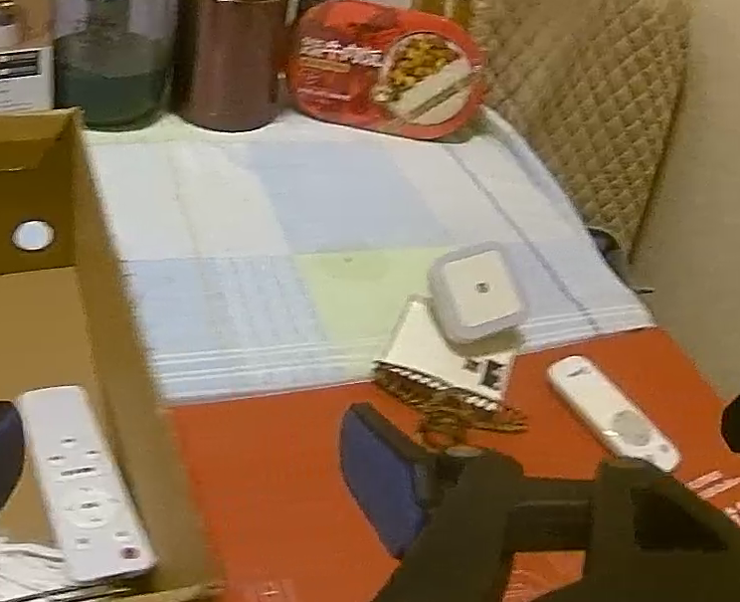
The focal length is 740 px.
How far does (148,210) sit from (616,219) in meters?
0.758

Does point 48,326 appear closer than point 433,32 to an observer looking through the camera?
Yes

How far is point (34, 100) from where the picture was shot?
59.7 centimetres

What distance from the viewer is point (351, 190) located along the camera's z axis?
666 millimetres

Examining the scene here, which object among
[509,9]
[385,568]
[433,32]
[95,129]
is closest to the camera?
[385,568]

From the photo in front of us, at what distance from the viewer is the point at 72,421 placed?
37.8 centimetres

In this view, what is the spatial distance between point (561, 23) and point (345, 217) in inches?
17.45

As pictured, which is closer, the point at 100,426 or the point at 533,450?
the point at 100,426

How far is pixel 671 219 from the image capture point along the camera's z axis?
3.754 ft

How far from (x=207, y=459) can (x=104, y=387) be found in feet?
0.238

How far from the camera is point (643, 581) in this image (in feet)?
0.234

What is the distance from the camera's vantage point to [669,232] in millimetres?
1151

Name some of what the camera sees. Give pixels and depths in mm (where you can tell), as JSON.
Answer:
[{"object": "open cardboard box", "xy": [97, 242]}, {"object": "brown canister", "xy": [236, 21], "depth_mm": 645}, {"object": "green glass jar", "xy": [110, 44]}, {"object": "quilted chair", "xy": [584, 72], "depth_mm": 923}, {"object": "red tin", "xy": [389, 67], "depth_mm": 734}, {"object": "white remote", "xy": [612, 425], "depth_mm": 485}]

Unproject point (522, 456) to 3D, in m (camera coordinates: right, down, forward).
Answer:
(0.101, 0.099, 0.469)

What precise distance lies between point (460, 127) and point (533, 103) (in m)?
0.193

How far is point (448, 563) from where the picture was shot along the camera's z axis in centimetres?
7.8

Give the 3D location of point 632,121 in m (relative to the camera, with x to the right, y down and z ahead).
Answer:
(0.385, -0.242, 1.002)

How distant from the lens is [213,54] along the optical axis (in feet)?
2.168
